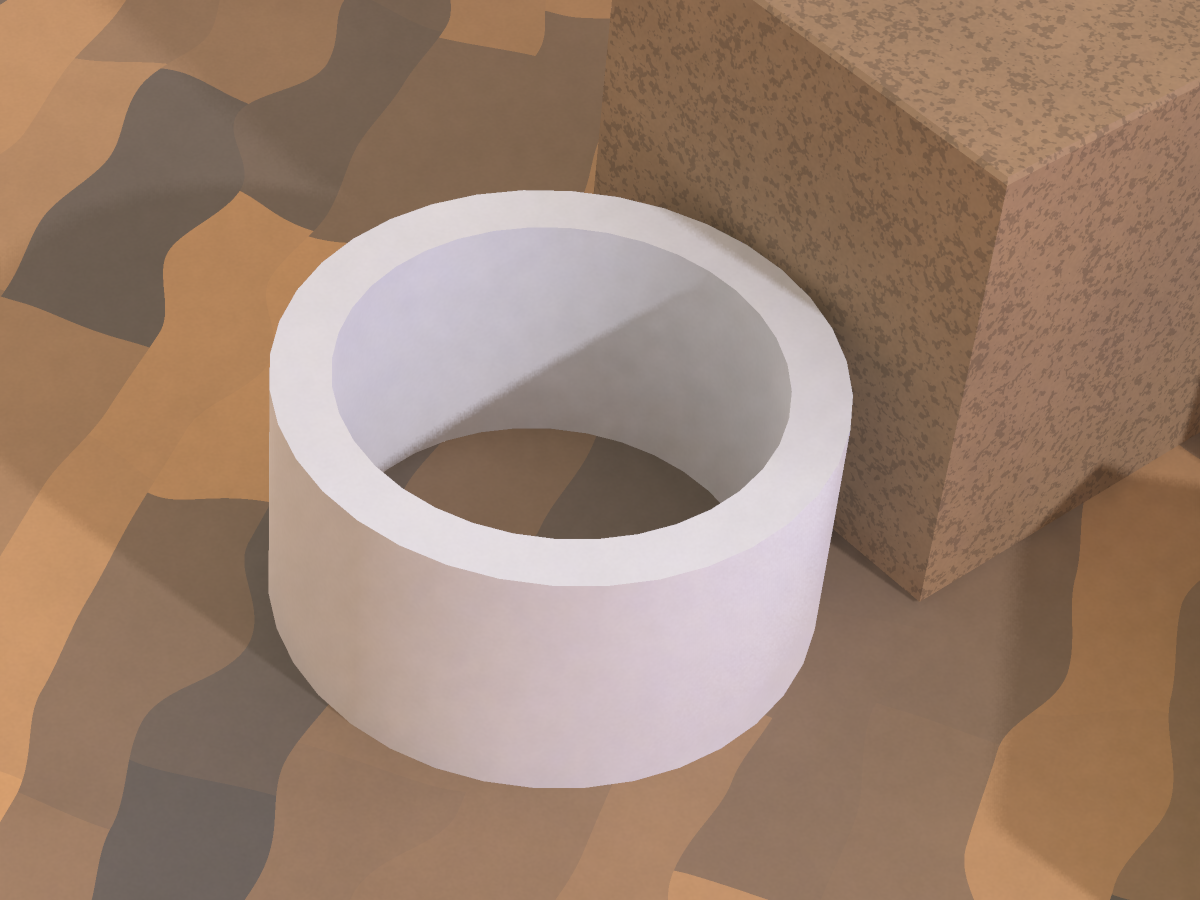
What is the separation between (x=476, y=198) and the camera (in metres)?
0.552

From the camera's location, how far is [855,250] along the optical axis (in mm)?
527

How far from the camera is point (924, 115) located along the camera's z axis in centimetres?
50.1

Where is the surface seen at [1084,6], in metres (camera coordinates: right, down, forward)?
(0.081, -0.074, 0.525)

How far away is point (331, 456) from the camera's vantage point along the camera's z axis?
0.503m

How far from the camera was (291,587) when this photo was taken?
1.719 ft

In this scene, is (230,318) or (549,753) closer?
(549,753)

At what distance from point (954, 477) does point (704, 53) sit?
0.274 ft

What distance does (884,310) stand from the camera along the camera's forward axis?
528mm

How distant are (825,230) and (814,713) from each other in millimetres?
82

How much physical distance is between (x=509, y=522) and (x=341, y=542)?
0.068 metres

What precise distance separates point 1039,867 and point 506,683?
93mm

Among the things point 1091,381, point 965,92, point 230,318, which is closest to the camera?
point 965,92

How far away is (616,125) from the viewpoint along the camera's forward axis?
56.7 cm

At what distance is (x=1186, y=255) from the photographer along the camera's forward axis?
0.546 metres

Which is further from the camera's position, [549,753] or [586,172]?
[586,172]

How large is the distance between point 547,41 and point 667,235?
0.427 ft

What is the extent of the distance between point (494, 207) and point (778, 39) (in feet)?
0.204

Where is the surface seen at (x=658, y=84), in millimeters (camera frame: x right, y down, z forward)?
(10, -64, 552)

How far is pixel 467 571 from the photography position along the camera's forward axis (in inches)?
19.17

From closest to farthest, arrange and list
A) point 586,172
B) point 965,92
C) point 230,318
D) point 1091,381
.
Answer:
point 965,92 < point 1091,381 < point 230,318 < point 586,172

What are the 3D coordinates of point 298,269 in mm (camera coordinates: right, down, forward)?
(-58, -35, 608)
